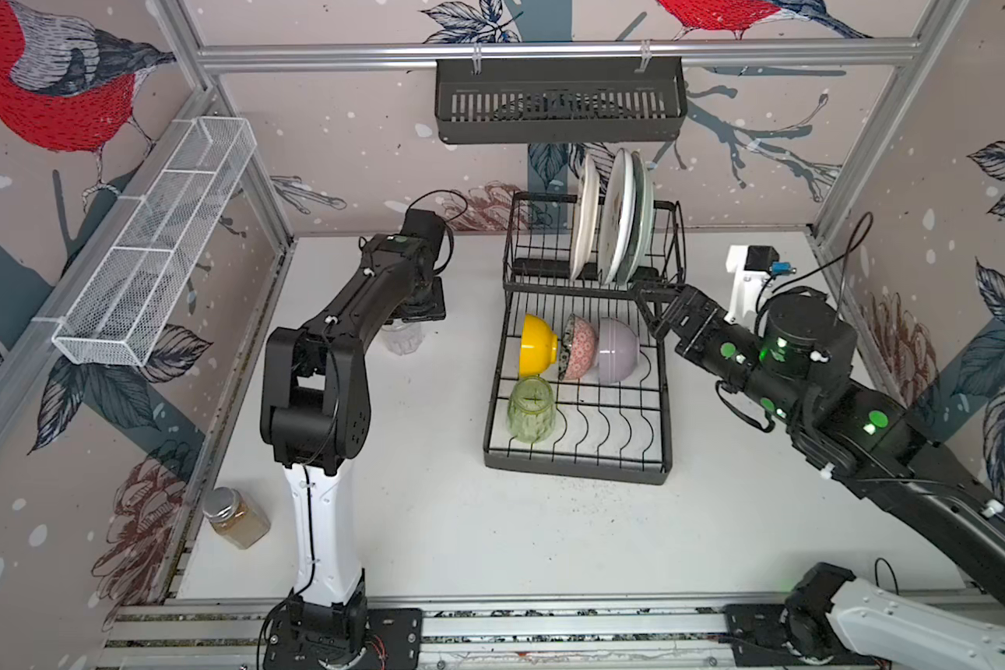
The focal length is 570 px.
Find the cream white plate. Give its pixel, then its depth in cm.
(585, 216), 75.8 cm
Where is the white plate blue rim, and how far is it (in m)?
(620, 222), 0.746 m
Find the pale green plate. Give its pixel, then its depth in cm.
(644, 192), 75.4 cm
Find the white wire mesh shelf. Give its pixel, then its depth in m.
(163, 233), 0.808 m
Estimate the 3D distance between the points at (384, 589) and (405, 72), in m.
0.83
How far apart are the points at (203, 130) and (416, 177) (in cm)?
39.4
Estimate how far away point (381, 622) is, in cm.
76.3
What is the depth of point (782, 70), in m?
1.00
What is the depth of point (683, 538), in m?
0.84
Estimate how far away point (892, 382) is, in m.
1.05
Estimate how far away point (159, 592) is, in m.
0.84
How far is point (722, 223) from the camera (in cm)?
127.3
